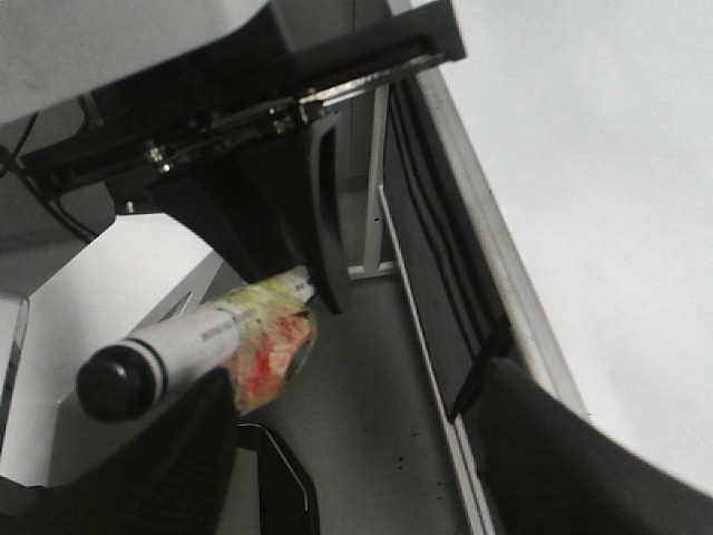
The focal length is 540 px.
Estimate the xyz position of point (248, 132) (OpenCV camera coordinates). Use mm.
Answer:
(-33, -37, 163)

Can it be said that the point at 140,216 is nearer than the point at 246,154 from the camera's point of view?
No

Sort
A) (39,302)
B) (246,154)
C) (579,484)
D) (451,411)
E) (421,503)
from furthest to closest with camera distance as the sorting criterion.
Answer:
(421,503) > (451,411) > (39,302) > (246,154) > (579,484)

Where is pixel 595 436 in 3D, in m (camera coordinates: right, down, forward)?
(0.035, 0.027, 0.083)

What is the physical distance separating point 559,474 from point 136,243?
1.475 feet

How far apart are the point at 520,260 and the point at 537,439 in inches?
10.06

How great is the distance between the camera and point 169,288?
0.466 meters

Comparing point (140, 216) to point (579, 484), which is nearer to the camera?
point (579, 484)

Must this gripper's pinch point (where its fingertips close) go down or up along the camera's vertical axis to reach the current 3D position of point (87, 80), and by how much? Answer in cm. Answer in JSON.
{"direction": "up", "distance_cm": 6.1}

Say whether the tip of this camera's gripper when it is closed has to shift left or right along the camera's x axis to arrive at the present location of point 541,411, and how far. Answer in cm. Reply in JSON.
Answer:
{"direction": "right", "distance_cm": 2.9}

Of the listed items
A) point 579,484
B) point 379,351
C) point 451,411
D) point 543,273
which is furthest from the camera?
point 379,351

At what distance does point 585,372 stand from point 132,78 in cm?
25.0

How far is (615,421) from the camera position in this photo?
269 mm

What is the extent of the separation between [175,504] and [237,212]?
0.119 meters

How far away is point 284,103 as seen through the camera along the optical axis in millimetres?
161

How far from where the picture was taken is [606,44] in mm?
345

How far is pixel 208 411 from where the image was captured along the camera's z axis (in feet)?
0.305

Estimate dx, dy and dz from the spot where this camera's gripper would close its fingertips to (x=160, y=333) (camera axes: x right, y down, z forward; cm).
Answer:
(-4.5, -1.4, 0.4)

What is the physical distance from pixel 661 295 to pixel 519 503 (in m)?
0.221

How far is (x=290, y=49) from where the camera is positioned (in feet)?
0.503

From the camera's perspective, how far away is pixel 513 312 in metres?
0.318

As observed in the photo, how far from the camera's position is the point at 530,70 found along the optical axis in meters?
0.374

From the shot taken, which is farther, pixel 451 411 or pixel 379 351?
pixel 379 351

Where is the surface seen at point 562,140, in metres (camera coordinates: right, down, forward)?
(0.125, -0.071, 0.341)

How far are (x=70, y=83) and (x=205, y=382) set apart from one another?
5.7 cm

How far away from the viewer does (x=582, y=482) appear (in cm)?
7.1

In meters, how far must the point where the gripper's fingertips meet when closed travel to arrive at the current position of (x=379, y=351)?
1.104
